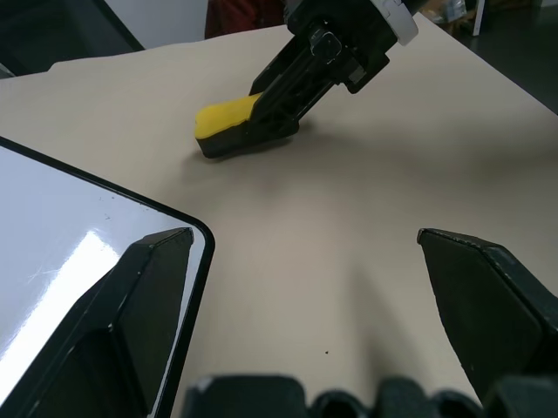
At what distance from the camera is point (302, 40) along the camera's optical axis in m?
0.200

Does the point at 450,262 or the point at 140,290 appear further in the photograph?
the point at 450,262

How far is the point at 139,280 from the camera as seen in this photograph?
0.066m

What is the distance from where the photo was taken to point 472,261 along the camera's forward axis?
77 millimetres

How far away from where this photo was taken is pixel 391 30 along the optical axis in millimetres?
176

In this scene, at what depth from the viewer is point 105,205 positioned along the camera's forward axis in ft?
0.463

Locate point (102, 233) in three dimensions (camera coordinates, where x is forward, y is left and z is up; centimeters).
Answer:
(13.2, 6.8, -0.9)

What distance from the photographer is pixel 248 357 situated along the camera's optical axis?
0.420 ft

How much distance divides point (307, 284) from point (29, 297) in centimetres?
10.0

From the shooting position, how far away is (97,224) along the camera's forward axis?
0.439 ft

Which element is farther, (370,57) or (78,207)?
(370,57)

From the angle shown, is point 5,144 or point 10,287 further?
point 5,144

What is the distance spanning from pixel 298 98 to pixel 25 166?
13.5cm

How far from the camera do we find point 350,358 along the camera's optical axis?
0.124 meters

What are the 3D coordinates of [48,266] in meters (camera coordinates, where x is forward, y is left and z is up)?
(0.115, 0.078, -0.019)

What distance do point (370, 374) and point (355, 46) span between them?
155 millimetres

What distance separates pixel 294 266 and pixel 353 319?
0.117 feet

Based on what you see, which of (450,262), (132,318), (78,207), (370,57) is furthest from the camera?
(370,57)

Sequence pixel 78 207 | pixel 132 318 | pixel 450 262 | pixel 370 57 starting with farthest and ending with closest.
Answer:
pixel 370 57 > pixel 78 207 > pixel 450 262 > pixel 132 318

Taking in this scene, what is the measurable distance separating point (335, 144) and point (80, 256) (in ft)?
0.515

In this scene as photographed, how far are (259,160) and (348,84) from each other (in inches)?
2.75

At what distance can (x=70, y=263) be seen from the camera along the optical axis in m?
0.119

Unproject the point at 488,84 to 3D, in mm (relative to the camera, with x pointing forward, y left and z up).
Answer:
(245, -151, 91)
